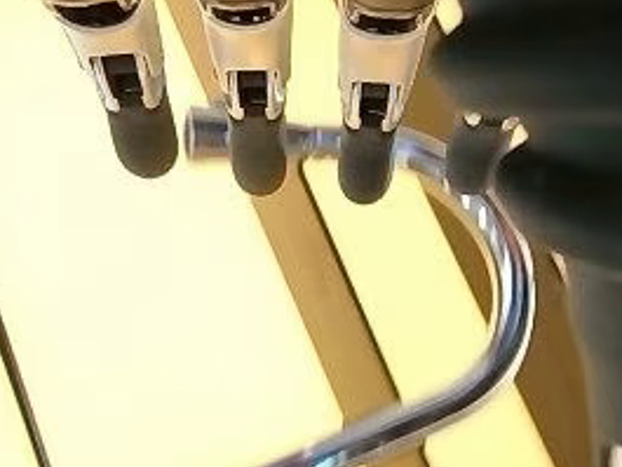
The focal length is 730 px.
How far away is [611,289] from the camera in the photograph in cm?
6.5

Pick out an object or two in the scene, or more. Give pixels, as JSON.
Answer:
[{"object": "tap", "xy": [318, 463]}]

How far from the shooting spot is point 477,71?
0.067 meters

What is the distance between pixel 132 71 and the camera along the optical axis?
0.154 m

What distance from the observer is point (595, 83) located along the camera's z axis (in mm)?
60

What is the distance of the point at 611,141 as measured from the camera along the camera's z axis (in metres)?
0.061

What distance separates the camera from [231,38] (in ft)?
0.526

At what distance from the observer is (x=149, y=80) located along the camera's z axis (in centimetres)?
15.9

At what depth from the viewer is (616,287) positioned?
0.065 metres
